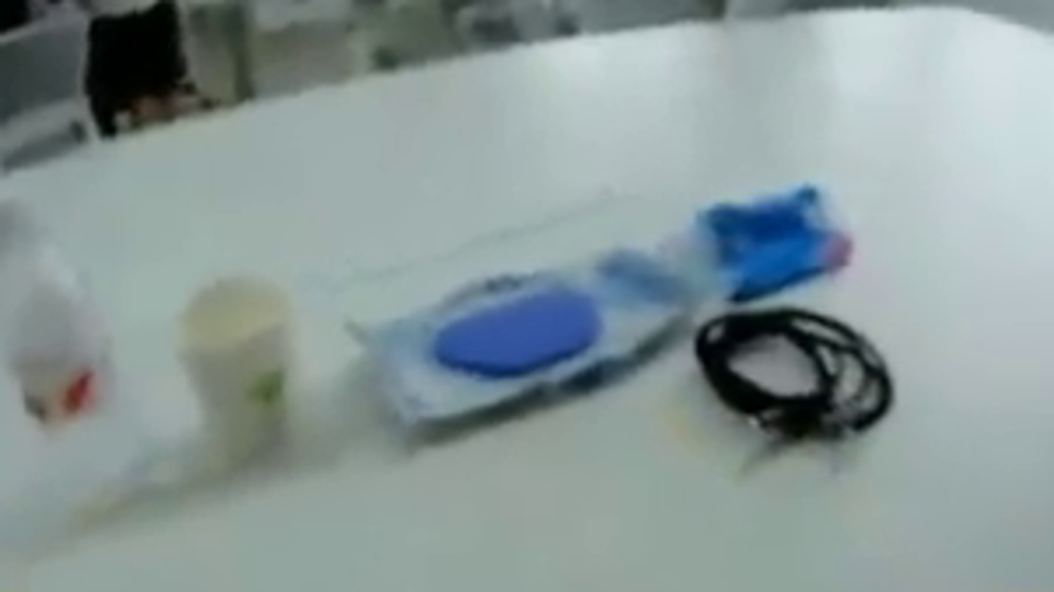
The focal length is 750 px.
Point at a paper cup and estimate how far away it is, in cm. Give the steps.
Position in the image: (236, 320)
Opposite edges: (234, 278), (234, 460)
Span in pixels = 460 - 278 = 182 px
Real span ≈ 10.1 cm
Depth = focal length × real span / span in pixels = 750 × 10.1 / 182 = 41.6 cm
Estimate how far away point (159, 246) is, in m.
0.635
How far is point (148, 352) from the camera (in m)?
0.486
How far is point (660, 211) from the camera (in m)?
0.618
